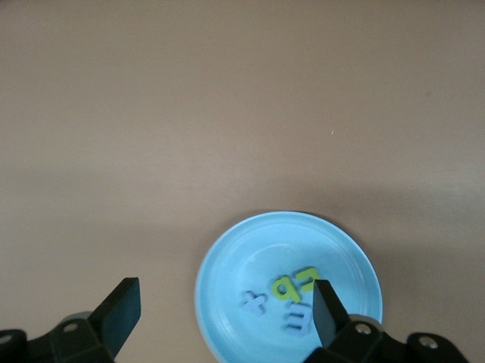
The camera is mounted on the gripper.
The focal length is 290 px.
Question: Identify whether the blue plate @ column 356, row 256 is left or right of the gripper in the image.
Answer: right

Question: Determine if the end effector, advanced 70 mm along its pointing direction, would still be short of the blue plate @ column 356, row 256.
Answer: yes

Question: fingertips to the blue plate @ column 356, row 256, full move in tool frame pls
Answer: right: 128 mm; down: 27 mm; forward: 144 mm

